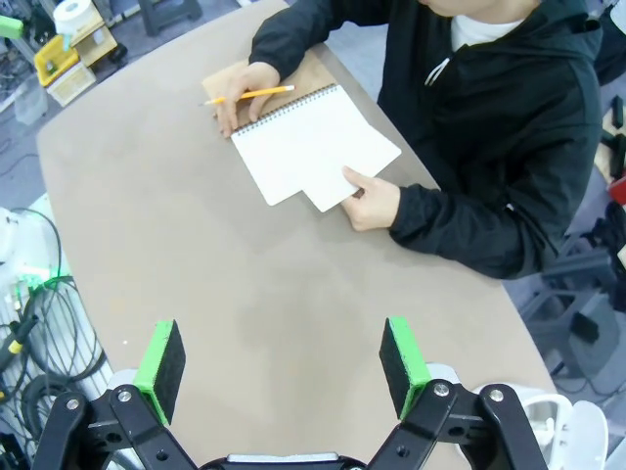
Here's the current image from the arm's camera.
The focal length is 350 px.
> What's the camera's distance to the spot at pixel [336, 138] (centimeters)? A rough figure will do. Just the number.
56
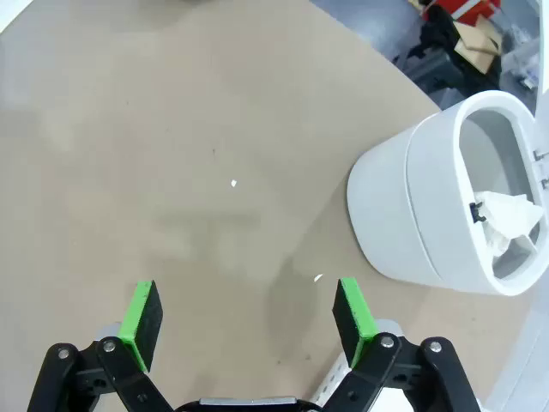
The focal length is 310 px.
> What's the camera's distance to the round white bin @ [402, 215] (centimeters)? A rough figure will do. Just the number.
20
